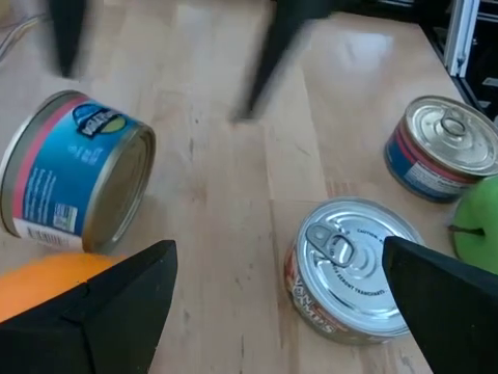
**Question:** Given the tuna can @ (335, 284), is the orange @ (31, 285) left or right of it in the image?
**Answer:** Left.

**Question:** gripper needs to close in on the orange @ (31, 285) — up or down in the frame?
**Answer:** Down.

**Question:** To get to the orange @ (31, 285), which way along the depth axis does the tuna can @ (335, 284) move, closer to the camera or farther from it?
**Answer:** Closer.

